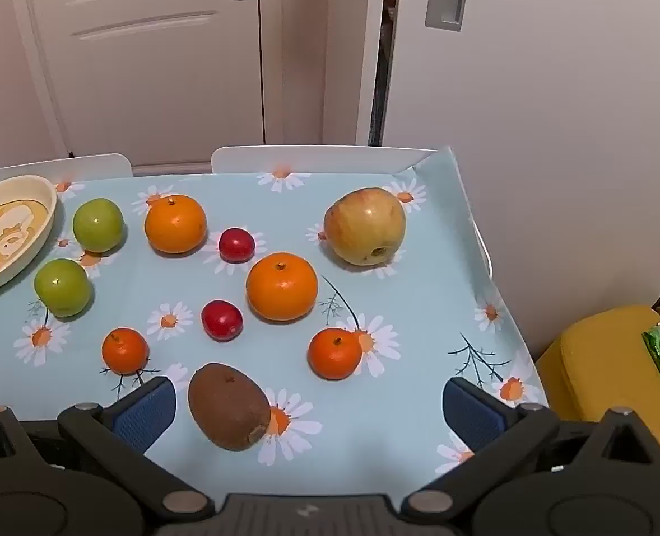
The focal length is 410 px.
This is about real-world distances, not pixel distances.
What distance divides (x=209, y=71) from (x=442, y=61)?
968 mm

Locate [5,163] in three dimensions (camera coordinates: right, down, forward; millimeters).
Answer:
(-1026, -348, 1002)

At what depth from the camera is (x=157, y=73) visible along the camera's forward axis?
3.821 feet

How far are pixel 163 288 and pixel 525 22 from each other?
0.517 meters

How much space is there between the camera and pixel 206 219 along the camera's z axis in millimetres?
425

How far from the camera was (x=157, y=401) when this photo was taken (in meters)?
0.107

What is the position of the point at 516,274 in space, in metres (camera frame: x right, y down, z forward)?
(0.370, 0.010, 0.770)

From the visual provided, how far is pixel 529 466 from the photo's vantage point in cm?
6.8

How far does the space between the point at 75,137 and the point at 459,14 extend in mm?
1408

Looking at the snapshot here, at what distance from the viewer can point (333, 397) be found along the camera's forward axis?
11.67 inches

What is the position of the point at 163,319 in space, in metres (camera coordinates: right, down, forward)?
(-0.142, 0.044, 0.334)

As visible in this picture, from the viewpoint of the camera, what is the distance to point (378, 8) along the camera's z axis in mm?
408

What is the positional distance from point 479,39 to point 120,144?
4.322ft

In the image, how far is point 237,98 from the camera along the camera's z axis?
1264mm

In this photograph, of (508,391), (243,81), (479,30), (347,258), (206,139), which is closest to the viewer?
(508,391)

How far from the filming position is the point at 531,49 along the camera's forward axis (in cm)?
44.0

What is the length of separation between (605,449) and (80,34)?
1.502 metres

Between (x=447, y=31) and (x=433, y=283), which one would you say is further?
(x=447, y=31)

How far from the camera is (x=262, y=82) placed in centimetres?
123.2

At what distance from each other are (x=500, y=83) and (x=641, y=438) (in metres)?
0.524

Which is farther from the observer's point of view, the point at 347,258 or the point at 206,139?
the point at 206,139

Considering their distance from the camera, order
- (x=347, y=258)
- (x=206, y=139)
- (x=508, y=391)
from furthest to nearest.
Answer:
(x=206, y=139), (x=347, y=258), (x=508, y=391)

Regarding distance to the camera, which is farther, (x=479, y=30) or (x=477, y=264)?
(x=479, y=30)
